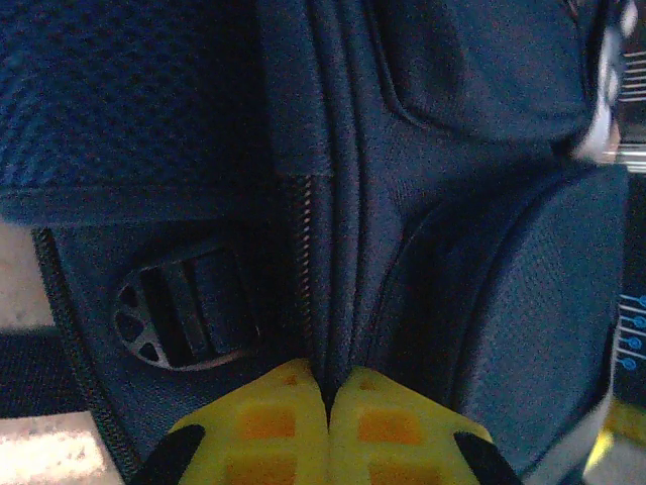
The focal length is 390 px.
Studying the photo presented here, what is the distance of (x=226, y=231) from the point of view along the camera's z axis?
9.5 centimetres

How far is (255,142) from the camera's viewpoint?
88mm

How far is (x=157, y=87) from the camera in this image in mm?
76

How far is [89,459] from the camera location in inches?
5.18

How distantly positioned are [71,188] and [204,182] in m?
0.02

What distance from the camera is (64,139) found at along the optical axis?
0.07 meters

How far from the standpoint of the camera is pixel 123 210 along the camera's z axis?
75 mm

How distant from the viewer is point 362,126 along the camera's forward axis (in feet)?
0.26

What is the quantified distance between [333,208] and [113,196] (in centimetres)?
4.2

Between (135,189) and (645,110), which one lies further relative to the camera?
(645,110)

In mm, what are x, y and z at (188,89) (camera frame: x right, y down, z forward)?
(-27, -31, 80)

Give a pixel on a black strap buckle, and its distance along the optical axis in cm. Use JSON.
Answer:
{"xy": [177, 318], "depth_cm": 9.4}

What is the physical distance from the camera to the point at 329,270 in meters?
0.08

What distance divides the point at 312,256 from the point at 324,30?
4.1cm

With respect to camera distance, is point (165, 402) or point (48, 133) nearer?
point (48, 133)

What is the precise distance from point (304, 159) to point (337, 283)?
0.081 feet

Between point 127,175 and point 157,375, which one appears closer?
point 127,175

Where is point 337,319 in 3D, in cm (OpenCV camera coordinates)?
(0.3, 1.5, 7.8)
